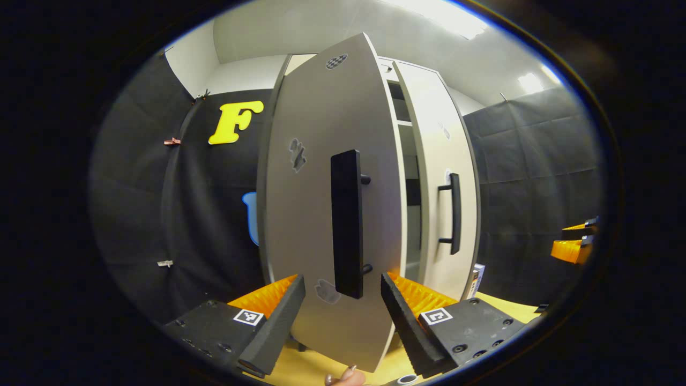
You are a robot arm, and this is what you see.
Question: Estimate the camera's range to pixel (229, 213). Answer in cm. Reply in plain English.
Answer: That's 76.8 cm.

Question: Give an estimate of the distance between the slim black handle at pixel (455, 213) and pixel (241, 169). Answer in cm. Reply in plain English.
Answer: roughly 95.2 cm

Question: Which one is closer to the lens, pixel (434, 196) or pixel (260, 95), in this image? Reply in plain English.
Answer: Pretty sure it's pixel (434, 196).

